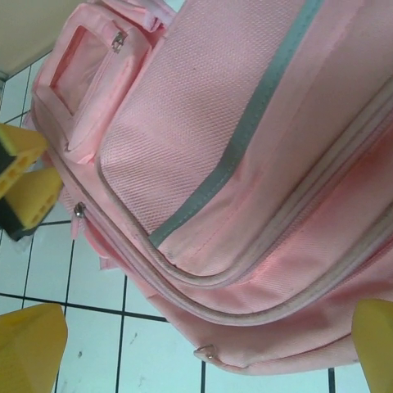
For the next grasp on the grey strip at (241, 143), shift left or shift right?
Right, that's it.

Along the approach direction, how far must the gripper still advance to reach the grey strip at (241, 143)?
8.8cm along the approach axis.

